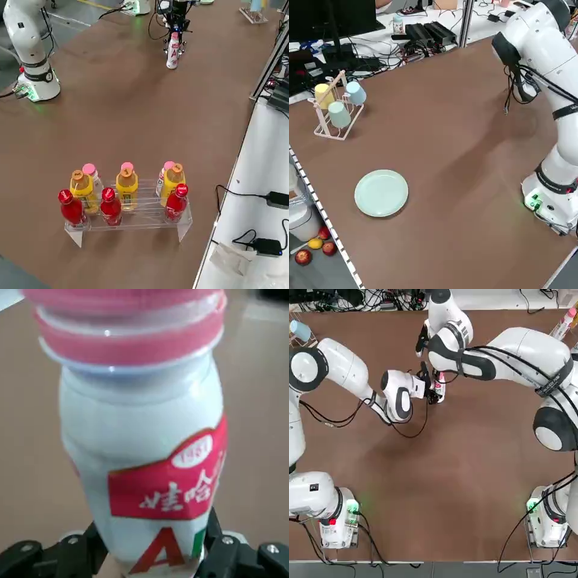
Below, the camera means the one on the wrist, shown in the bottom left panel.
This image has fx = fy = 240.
In the robot's wrist image, does the tool tip move up or down to aim at the bottle at x=141, y=412? Tell me briefly.
Answer:
Up, toward the bottle at x=141, y=412.
From this vantage point, how far off is the bottle at x=141, y=412 in cm? No need to be exact. Tell me briefly.
Answer:
Close to 5 centimeters.
